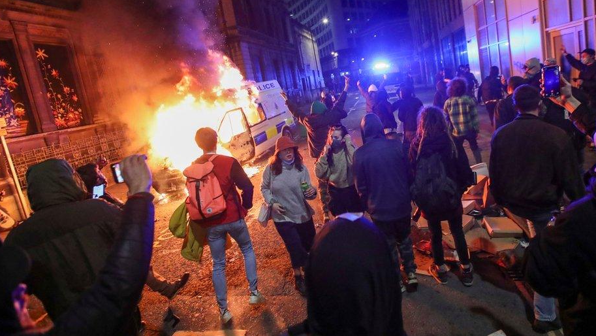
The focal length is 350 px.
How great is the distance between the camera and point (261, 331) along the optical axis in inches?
141

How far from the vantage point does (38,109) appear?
13.2 m

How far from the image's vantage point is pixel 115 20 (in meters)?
15.7

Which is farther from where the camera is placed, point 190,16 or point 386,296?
point 190,16

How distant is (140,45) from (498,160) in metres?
18.5

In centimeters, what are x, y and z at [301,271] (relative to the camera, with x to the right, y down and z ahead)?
(5, 126, 428)

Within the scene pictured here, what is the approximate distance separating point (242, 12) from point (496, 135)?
27.1 meters

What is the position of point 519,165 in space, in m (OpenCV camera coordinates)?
(1.93, -0.03, 3.03)

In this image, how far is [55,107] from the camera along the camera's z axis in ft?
46.3

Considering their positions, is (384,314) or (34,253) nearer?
(384,314)

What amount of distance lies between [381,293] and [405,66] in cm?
5464

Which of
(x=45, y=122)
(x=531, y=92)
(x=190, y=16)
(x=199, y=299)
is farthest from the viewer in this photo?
(x=190, y=16)

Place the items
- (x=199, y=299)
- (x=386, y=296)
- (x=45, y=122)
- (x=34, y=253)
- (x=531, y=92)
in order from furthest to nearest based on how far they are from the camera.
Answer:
(x=45, y=122)
(x=199, y=299)
(x=531, y=92)
(x=34, y=253)
(x=386, y=296)

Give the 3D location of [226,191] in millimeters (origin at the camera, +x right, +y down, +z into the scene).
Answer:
(-727, 243, 3590)

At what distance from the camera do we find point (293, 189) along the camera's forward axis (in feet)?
12.7

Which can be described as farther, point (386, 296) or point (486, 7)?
point (486, 7)

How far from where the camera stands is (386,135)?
13.4 feet

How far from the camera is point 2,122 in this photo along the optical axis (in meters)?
8.16

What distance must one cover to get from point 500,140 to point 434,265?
1607 millimetres

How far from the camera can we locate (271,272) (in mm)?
4669

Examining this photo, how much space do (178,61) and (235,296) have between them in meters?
18.3

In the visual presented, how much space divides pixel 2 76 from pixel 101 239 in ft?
46.6

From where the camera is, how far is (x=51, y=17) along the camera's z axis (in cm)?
1402
